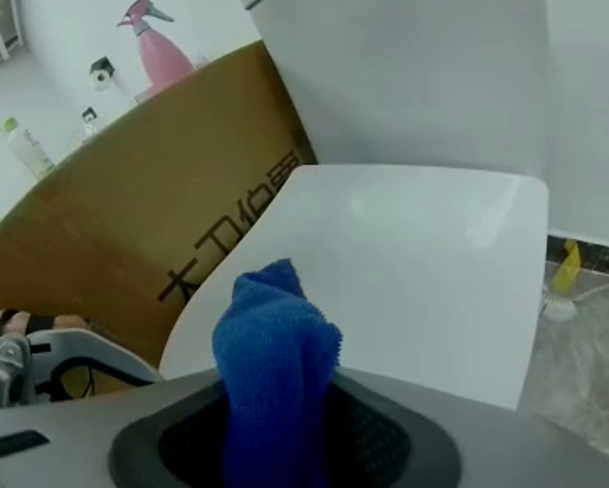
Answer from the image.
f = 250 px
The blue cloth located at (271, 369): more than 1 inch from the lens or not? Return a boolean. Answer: true
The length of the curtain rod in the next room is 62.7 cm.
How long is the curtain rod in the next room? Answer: The curtain rod in the next room is 62.7 cm long.
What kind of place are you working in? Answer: You are in an indoor space with white walls and a grey floor.
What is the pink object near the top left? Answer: A spray bottle
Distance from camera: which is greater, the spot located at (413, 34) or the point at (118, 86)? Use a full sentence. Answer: Of the two, the spot located at (413, 34) and the point at (118, 86), the farther is the point at (118, 86).
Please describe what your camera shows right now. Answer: A blue cloth is held in front of a smooth white seat, with a brown cardboard box printed with dark characters beside it, and bottles and a brush in the background.
